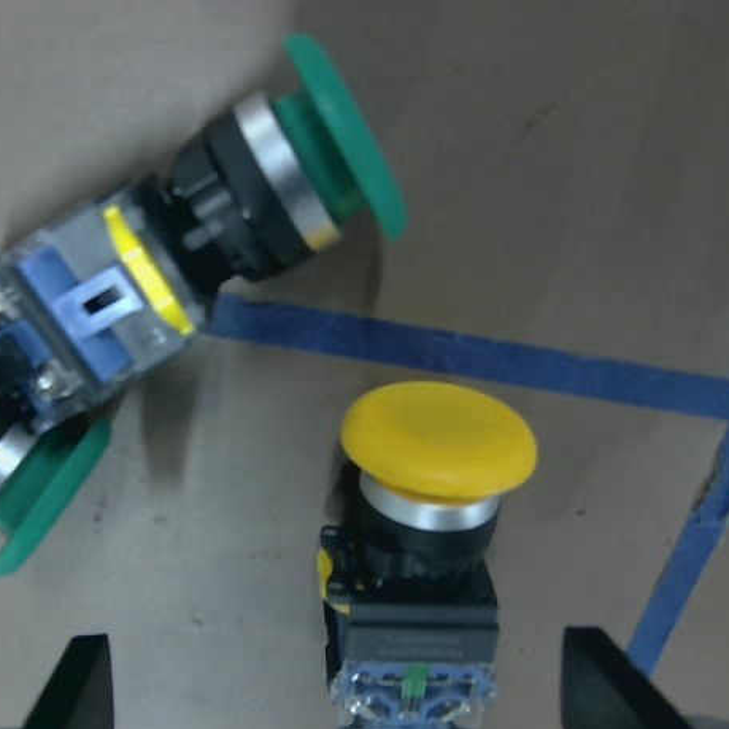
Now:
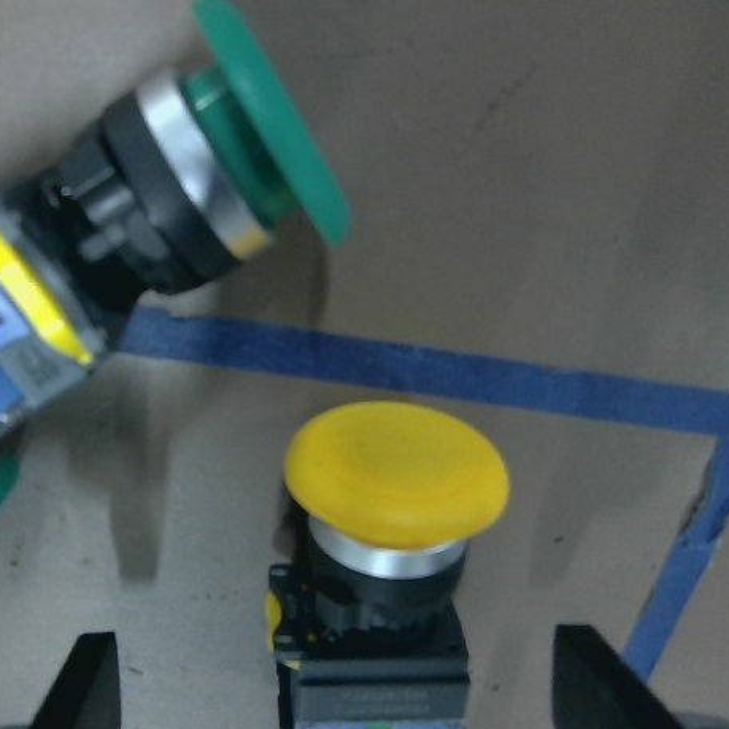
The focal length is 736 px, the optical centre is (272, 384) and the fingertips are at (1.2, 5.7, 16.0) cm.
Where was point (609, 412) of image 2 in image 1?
[628, 396]
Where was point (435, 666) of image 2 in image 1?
[469, 613]
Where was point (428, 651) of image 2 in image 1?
[462, 600]
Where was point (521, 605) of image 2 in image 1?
[546, 572]
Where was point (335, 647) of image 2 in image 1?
[381, 592]
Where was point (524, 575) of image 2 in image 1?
[550, 543]
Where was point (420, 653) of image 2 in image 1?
[455, 601]
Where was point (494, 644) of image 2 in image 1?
[522, 605]
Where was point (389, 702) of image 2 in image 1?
[427, 645]
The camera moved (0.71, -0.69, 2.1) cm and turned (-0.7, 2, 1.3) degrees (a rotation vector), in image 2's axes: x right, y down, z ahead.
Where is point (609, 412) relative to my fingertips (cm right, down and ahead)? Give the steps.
Same point in image 1: (628, 396)
Lens distortion: small
Without the rotation = (628, 396) rotated by (0.7, -2, -1.3) degrees = (597, 379)
Disparity in y = 379 − 412 = -33 px
Pixels from centre = 379 − 384 = -5 px
Depth = (focal length × move down − pixels from centre × move ahead) ÷ disparity = (736 × (-0.69) − (-5) × 2.1) ÷ (-33) = (-507.84 − (-10.5)) ÷ (-33) = -497.34 ÷ (-33) = 15.1 cm
Right of the camera = (x − centre x) × depth ÷ focal length = (609 − 272) × 15.1 ÷ 736 = 6.9 cm
Down from the camera = (y − centre y) × depth ÷ focal length = (412 − 384) × 15.1 ÷ 736 = 0.6 cm
Offset = (right, down, depth) − fingertips = (6.9, 0.6, 15.1) − (1.2, 5.7, 16.0) = (5.7, -5.1, -0.9) cm
Would the fingertips close on that exact spot? no
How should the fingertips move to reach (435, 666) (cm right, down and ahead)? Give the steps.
Same point in image 1: (469, 613)
Lens distortion: small
Without the rotation = (469, 613) rotated by (0.7, -2, -1.3) degrees = (446, 597)
Disparity in y = 597 − 666 = -69 px
Pixels from centre = 597 − 384 = 213 px
Depth = (focal length × move down − pixels from centre × move ahead) ÷ disparity = (736 × (-0.69) − 213 × 2.1) ÷ (-69) = (-507.84 − 447.3) ÷ (-69) = -955.14 ÷ (-69) = 13.8 cm
Right of the camera = (x − centre x) × depth ÷ focal length = (435 − 272) × 13.8 ÷ 736 = 3.1 cm
Down from the camera = (y − centre y) × depth ÷ focal length = (666 − 384) × 13.8 ÷ 736 = 5.3 cm
Offset = (right, down, depth) − fingertips = (3.1, 5.3, 13.8) − (1.2, 5.7, 16.0) = (1.9, -0.4, -2.2) cm
Would the fingertips close on that exact spot? yes
